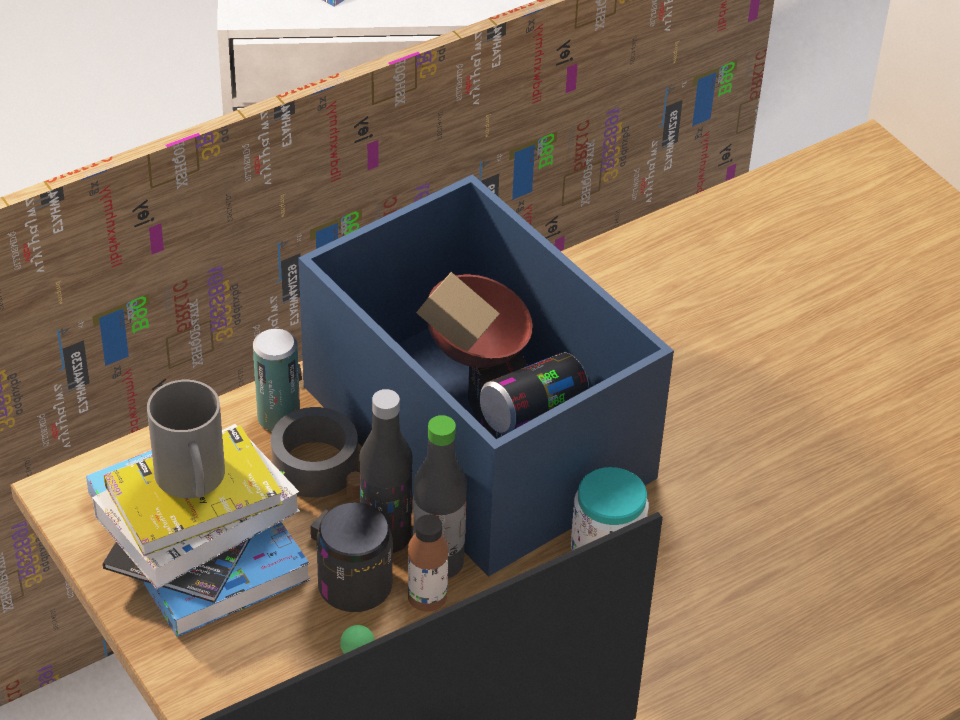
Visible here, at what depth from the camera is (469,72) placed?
3070 mm

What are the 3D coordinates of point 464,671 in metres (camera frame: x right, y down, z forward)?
(-0.014, 0.289, 2.069)

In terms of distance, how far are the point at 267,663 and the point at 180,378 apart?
0.729 metres

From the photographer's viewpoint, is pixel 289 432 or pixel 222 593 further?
pixel 289 432

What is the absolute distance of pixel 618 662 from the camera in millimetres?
2212

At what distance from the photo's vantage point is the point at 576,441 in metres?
2.539

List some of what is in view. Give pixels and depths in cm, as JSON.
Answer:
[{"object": "mug", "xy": [186, 438], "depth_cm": 246.9}, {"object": "bottle", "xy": [427, 565], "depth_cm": 249.9}]

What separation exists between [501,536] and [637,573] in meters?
0.456

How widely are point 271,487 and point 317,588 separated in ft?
0.427

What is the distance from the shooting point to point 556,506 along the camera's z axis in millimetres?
2598

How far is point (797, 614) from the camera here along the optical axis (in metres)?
2.570

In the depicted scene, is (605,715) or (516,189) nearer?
(605,715)

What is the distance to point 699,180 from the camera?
3526 mm

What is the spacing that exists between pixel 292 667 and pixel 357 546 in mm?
155

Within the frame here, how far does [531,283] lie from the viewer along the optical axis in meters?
2.738

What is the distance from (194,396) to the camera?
2532 millimetres

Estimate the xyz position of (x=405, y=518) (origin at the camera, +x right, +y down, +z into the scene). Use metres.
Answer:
(-0.086, 0.184, 2.587)

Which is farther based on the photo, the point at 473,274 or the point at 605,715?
the point at 473,274
